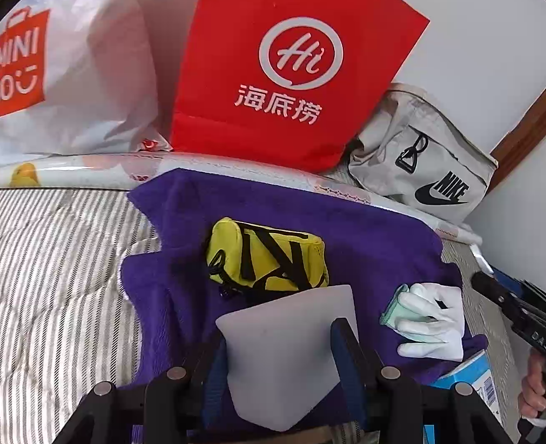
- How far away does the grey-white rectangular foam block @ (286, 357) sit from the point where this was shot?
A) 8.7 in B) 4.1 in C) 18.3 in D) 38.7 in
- B
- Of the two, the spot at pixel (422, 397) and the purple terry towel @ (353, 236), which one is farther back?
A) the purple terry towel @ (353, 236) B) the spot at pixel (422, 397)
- A
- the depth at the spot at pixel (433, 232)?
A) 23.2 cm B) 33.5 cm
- B
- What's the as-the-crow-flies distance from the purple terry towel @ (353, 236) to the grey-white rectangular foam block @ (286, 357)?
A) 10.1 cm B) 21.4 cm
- B
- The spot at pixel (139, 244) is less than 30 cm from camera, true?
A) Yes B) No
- A
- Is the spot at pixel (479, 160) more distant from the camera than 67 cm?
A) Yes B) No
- B
